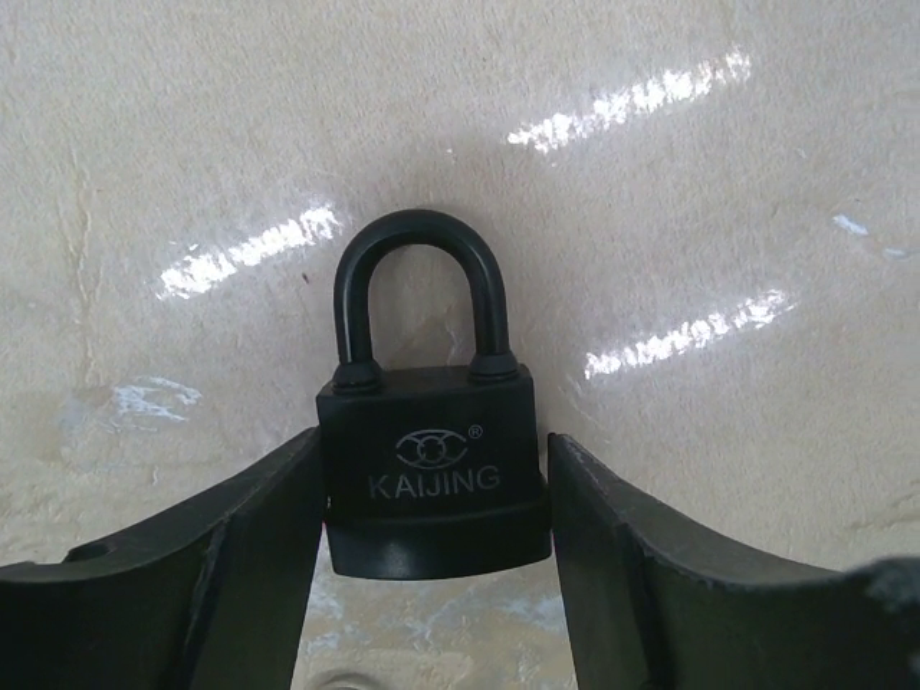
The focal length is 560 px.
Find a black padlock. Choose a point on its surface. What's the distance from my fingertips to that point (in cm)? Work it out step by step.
Where the fingertips would meet: at (438, 442), depth ≈ 14.8 cm
Black padlock: at (436, 485), depth ≈ 13.2 cm
Forward = object depth - fingertip depth = 13.2 - 14.8 = -1.6 cm
Right of the fingertips ≈ 0.0 cm
Down from the fingertips ≈ 0.8 cm
Total distance = sqrt(forward^2 + right^2 + down^2) = sqrt((-1.6)^2 + 0.0^2 + 0.8^2) = 1.8 cm
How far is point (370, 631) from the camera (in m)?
0.177
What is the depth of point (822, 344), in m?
0.149
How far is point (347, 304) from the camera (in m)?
0.134
